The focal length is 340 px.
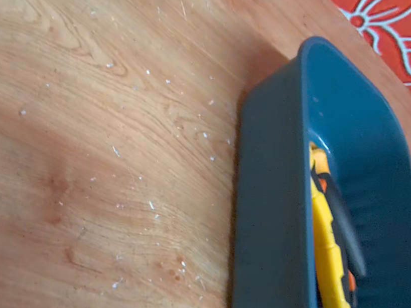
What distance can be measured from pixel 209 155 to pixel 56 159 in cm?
12.7

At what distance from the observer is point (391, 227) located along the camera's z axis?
328mm

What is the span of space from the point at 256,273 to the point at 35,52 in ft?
0.61

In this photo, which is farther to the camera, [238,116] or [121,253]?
[238,116]

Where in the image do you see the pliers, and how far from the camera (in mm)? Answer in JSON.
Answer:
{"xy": [328, 239], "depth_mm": 282}

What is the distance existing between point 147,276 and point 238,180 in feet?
0.37

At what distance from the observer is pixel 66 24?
0.689 ft

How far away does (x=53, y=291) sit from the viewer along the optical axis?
15.0 centimetres

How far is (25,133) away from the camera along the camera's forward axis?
0.17m

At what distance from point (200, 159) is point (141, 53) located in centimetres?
8.5

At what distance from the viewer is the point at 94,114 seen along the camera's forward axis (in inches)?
8.02

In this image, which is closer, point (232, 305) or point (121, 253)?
point (121, 253)

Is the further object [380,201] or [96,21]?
[380,201]

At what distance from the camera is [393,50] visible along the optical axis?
2.188ft

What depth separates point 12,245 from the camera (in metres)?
0.14

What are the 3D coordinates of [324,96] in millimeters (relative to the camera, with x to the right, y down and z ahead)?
(98, -45, 351)

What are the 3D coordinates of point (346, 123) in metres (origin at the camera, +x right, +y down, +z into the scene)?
(0.122, -0.023, 0.367)

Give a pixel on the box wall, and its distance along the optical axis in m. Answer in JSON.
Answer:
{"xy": [276, 214], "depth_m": 0.236}

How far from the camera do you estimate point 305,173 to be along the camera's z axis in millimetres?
233
